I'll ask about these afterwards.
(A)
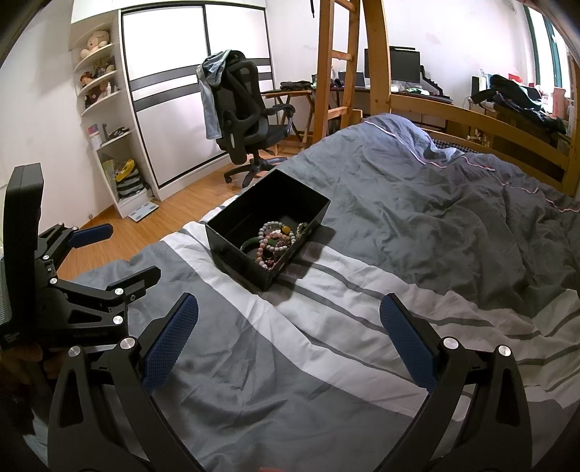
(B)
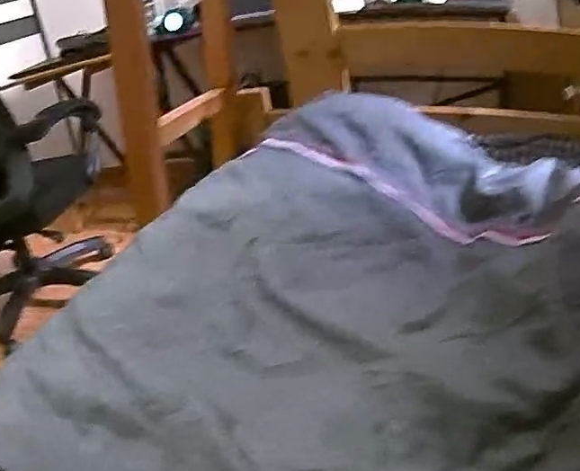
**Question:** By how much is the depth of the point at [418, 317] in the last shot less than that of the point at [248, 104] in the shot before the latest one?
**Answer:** 876 mm

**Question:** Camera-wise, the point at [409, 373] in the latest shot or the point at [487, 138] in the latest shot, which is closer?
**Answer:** the point at [409, 373] in the latest shot

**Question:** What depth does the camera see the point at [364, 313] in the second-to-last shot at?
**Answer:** ~270 mm

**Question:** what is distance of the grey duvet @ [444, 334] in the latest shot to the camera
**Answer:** ~423 mm

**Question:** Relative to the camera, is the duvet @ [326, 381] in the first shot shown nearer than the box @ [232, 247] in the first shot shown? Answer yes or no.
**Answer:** yes

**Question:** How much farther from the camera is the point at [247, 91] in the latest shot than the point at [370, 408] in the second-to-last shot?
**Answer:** 816 mm

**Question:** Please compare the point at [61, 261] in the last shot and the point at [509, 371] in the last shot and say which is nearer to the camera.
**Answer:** the point at [509, 371] in the last shot

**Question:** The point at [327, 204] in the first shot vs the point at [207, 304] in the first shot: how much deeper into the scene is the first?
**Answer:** ~111 mm

